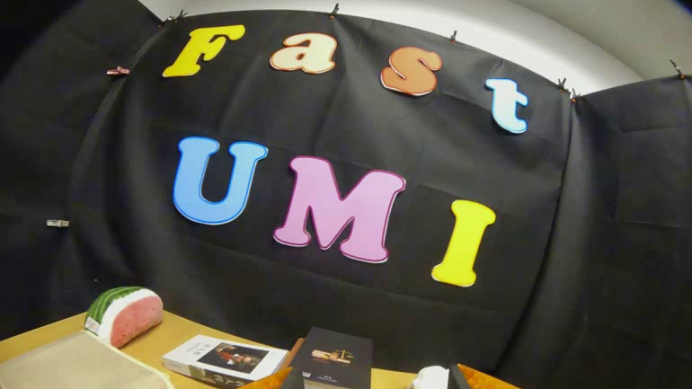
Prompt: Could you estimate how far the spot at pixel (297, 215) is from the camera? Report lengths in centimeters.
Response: It's about 90cm away.

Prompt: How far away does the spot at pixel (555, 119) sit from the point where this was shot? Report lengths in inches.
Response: Around 39in.

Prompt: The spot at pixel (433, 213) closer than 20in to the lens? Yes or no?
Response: No

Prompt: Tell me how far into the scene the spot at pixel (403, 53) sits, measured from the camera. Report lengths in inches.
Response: Approximately 40in.

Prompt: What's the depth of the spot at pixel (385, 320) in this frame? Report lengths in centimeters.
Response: 85cm from the camera.

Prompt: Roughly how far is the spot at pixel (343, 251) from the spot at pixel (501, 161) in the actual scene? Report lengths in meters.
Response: The distance is about 0.66m.

